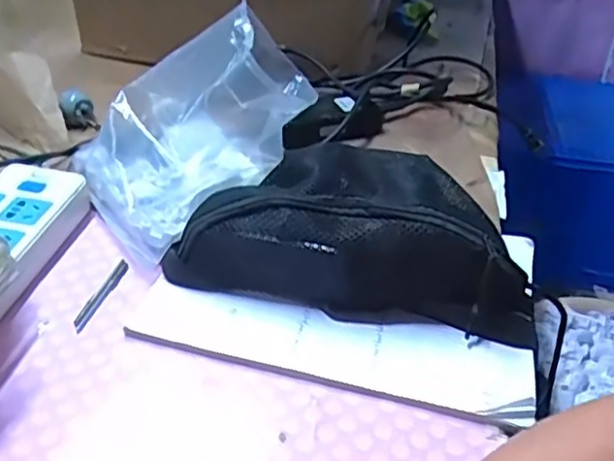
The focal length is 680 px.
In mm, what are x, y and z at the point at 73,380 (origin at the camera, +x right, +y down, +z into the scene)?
(-163, 105, 468)

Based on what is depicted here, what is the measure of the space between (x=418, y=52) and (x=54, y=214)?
0.755 meters

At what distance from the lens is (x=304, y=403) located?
17.96 inches

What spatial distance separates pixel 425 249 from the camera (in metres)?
0.492

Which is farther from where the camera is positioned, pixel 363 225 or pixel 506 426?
pixel 363 225

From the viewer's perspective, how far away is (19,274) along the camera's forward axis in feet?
1.630

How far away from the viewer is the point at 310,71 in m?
0.912

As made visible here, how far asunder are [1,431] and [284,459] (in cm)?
18.2

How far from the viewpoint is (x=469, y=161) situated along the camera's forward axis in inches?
30.57

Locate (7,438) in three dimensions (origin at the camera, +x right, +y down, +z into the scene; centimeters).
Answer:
(-19.0, 13.2, 42.6)

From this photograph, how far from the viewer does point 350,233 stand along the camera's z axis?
1.644 feet

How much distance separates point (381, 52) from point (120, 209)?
75.7 centimetres

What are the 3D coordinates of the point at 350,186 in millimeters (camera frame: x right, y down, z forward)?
(37, -37, 575)

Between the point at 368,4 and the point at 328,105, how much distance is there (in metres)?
0.242

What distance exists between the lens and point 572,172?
182.6 centimetres

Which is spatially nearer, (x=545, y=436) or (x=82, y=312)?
(x=545, y=436)

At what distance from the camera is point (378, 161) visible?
0.584m

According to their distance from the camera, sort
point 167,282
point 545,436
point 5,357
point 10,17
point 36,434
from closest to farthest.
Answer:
1. point 545,436
2. point 36,434
3. point 5,357
4. point 167,282
5. point 10,17

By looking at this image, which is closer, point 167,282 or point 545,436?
point 545,436

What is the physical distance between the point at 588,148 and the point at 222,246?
1.567 m

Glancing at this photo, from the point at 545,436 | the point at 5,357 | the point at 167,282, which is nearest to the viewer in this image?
the point at 545,436

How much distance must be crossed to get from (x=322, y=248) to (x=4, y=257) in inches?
8.98

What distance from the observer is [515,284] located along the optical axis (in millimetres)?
523
